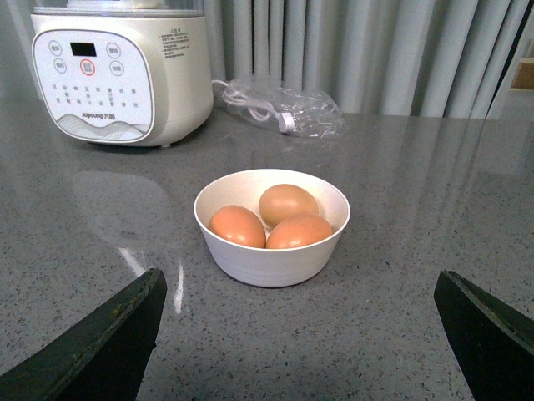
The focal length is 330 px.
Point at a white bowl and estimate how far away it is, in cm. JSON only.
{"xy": [262, 267], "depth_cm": 21.9}
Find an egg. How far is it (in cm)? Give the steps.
Position in the image: (234, 223)
Edge pixels: (212, 215), (265, 233)
Apparent span = sqrt((265 - 212)^2 + (233 - 215)^2) = 56 px
Real span ≈ 4.3 cm
Distance = focal length * real span / apparent span = 330 * 4.3 / 56 = 25.3 cm
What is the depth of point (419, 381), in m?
0.183
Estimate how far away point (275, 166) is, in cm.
42.9
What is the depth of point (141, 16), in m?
0.371
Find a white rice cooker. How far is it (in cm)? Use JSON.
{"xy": [123, 71], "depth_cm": 38.2}
